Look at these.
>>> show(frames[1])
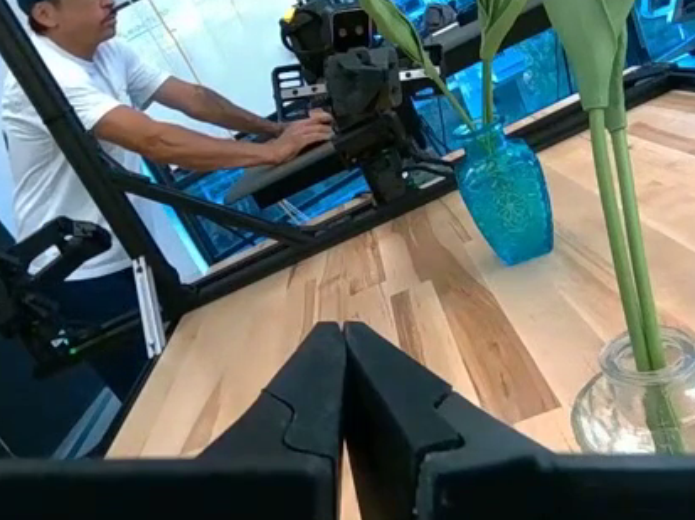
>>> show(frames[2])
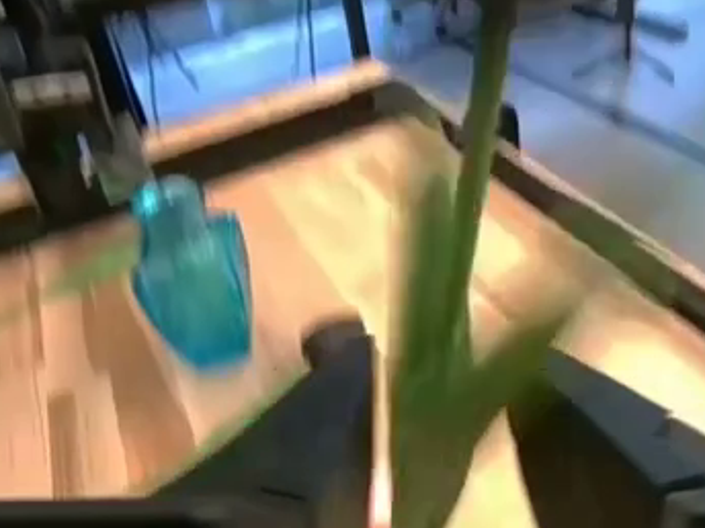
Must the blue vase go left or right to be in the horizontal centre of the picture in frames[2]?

Right

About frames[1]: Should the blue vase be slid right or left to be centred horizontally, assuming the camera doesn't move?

Left

